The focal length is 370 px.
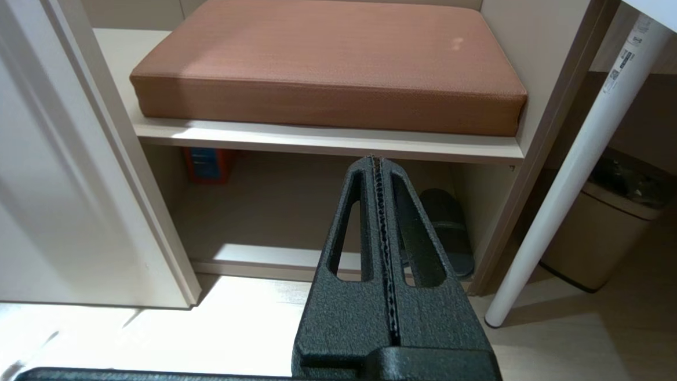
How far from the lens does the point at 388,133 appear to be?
66.7 centimetres

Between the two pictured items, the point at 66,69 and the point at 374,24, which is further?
the point at 374,24

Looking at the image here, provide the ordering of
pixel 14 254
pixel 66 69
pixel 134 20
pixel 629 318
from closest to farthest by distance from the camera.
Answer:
pixel 66 69, pixel 14 254, pixel 629 318, pixel 134 20

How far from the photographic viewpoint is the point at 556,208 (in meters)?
0.581

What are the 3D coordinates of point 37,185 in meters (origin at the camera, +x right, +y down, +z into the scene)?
(-0.503, -0.008, 0.618)

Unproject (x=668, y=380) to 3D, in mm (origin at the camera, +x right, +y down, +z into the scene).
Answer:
(673, 387, 756)

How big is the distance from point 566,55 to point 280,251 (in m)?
0.702

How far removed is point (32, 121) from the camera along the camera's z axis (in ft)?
1.758

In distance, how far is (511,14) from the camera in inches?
27.40

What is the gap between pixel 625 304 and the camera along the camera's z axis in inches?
34.81

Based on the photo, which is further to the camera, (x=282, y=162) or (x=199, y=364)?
(x=282, y=162)

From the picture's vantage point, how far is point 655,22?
0.394 metres

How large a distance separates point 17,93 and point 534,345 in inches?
40.66

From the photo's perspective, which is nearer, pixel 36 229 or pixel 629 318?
pixel 36 229

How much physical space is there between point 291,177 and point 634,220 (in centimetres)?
82.5

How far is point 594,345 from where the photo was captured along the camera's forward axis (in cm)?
80.9

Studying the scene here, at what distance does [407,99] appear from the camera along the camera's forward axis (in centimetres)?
62.8

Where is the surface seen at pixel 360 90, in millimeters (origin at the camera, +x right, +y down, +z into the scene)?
(38, -166, 626)

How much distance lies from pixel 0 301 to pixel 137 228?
1.577 feet

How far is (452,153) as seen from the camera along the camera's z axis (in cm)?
62.7

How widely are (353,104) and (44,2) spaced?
1.409 ft

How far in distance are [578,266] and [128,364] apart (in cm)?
102.1

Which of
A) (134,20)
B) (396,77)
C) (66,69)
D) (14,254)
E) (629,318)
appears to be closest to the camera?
(66,69)
